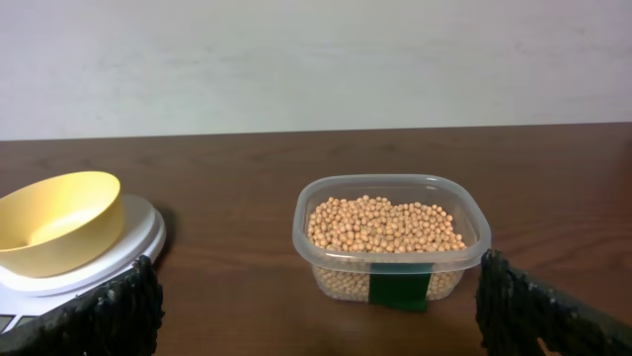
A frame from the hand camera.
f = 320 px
[request] sideways and vertical correction to aim the gripper at the white scale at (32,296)? In cm, please.
[reply] left 24.3, then down 13.6
[request] What's the approach-axis offset to the pale-yellow bowl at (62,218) from the fingertips? In cm, please. Leave out the unit.
[reply] 21.2
[request] What is the projected distance from the fingertips to the white scale along the approach direction? In cm, please. Leave out the unit.
[reply] 13.3
[request] Which way should I jog the tool to line it up with the pale-yellow bowl, left or right?
[reply] left
